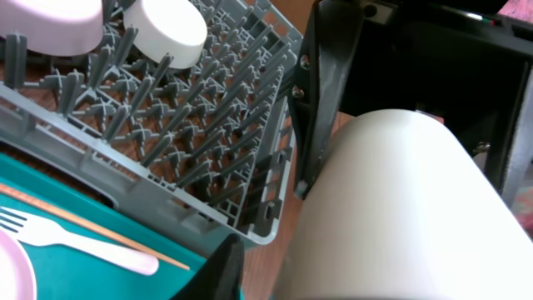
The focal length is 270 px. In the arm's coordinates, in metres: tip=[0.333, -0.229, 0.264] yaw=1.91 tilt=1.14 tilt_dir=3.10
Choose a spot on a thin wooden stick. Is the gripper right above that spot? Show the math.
Thin wooden stick: pixel (15, 194)
Where the gripper would land: (99, 288)
Error right in the image ≈ -0.098 m
Error up in the image ≈ 0.075 m
Image right, in the arm's axes = (cos(yaw), sin(yaw)) = (cos(1.91), sin(1.91)) = (-0.333, 0.943)
Image up, in the arm's axes = (-sin(yaw), cos(yaw)) = (-0.943, -0.333)
Move = error right · image right + error up · image up = -0.098 · (-0.333, 0.943) + 0.075 · (-0.943, -0.333) = (-0.038, -0.117) m
New position = tip + move = (0.333, -0.229) + (-0.038, -0.117) = (0.295, -0.346) m
Distance to move = √((-0.038)² + (-0.117)²) = 0.123 m
Lined up (within 0.02 m)? 0.123 ≥ 0.02, so no
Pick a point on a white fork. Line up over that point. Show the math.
White fork: pixel (39, 232)
Where the gripper would land: (99, 288)
Error right in the image ≈ -0.067 m
Error up in the image ≈ 0.044 m
Image right, in the arm's axes = (cos(yaw), sin(yaw)) = (cos(1.91), sin(1.91)) = (-0.333, 0.943)
Image up, in the arm's axes = (-sin(yaw), cos(yaw)) = (-0.943, -0.333)
Move = error right · image right + error up · image up = -0.067 · (-0.333, 0.943) + 0.044 · (-0.943, -0.333) = (-0.019, -0.078) m
New position = tip + move = (0.333, -0.229) + (-0.019, -0.078) = (0.314, -0.307) m
Distance to move = √((-0.019)² + (-0.078)²) = 0.080 m
Lined up already (within 0.02 m)? 0.080 ≥ 0.02, so no
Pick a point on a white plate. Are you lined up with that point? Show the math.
White plate: pixel (17, 274)
Where the gripper would land: (99, 288)
Error right in the image ≈ -0.069 m
Error up in the image ≈ 0.006 m
Image right, in the arm's axes = (cos(yaw), sin(yaw)) = (cos(1.91), sin(1.91)) = (-0.333, 0.943)
Image up, in the arm's axes = (-sin(yaw), cos(yaw)) = (-0.943, -0.333)
Move = error right · image right + error up · image up = -0.069 · (-0.333, 0.943) + 0.006 · (-0.943, -0.333) = (0.017, -0.067) m
New position = tip + move = (0.333, -0.229) + (0.017, -0.067) = (0.350, -0.296) m
Distance to move = √(0.017² + (-0.067)²) = 0.069 m
Lined up (within 0.02 m)? 0.069 ≥ 0.02, so no
